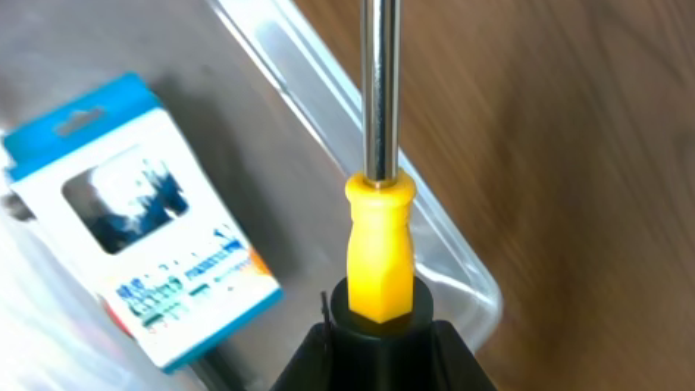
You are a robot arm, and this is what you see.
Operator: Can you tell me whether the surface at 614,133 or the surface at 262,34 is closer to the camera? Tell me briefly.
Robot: The surface at 262,34, it seems.
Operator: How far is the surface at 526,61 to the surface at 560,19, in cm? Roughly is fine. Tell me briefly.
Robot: Roughly 4 cm in a straight line.
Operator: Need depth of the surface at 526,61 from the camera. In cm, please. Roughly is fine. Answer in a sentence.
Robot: It's about 34 cm away.
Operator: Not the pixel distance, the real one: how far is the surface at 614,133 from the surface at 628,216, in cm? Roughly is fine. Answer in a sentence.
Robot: I get 7 cm.
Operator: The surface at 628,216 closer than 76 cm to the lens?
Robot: yes
